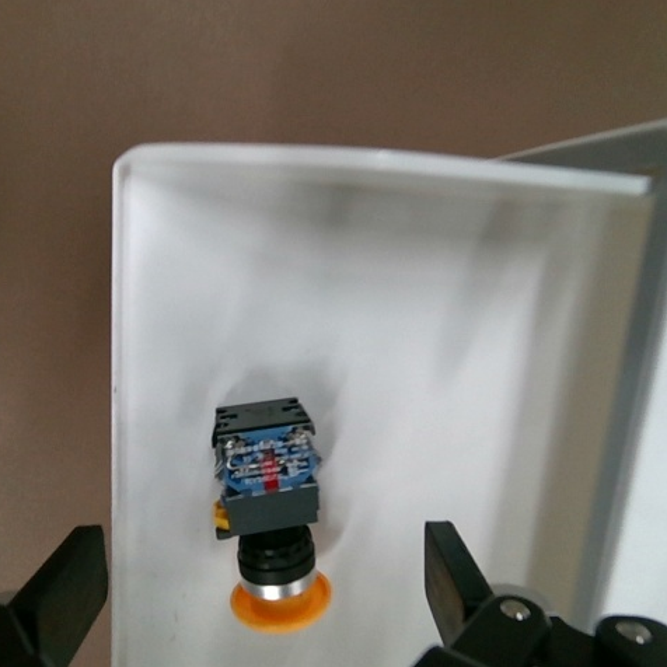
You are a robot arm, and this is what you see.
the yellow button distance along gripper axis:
2.0 cm.
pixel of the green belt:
Green belt not found.
